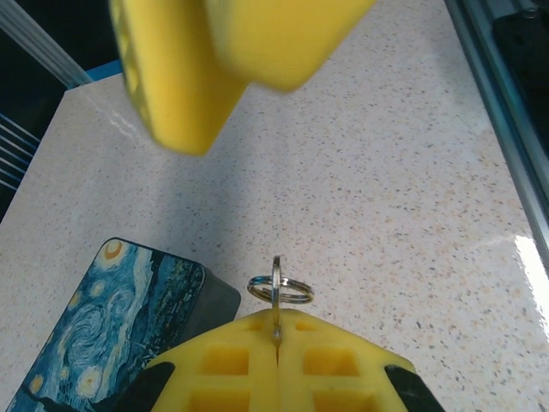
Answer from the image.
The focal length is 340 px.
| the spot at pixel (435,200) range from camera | 30.8 cm |
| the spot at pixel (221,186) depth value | 41.0 cm |
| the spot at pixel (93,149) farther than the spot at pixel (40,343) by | 16.0 cm |
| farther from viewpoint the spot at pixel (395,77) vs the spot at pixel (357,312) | the spot at pixel (395,77) |
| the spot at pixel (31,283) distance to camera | 44.5 cm |
